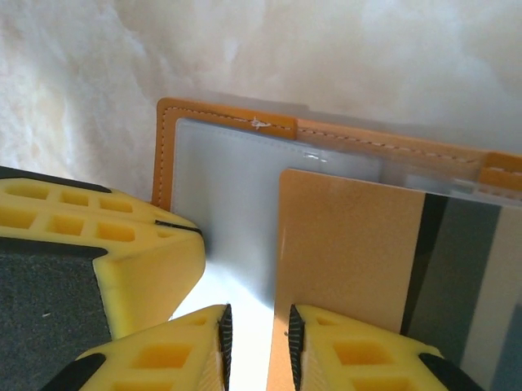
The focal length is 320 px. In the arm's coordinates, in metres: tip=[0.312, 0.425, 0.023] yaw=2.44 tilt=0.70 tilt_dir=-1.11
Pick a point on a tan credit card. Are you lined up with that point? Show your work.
Tan credit card: at (351, 244)
Where the gripper would land if lowered straight down: (275, 311)
Offset right in the picture ≈ 0.023 m
Offset up in the picture ≈ 0.026 m
Picture right, in the arm's axes = (cos(yaw), sin(yaw)) = (cos(2.44), sin(2.44)) = (-0.764, 0.645)
Picture up, in the arm's axes = (-sin(yaw), cos(yaw)) = (-0.645, -0.764)
Move = offset right × picture right + offset up × picture up = 0.023 × (-0.764, 0.645) + 0.026 × (-0.645, -0.764) = (-0.034, -0.005) m
Goal = tip + move = (0.312, 0.425) + (-0.034, -0.005) = (0.278, 0.420) m
Distance to move = √((-0.034)² + (-0.005)²) = 0.034 m
Lined up (within 0.02 m)? 0.034 ≥ 0.02, so no
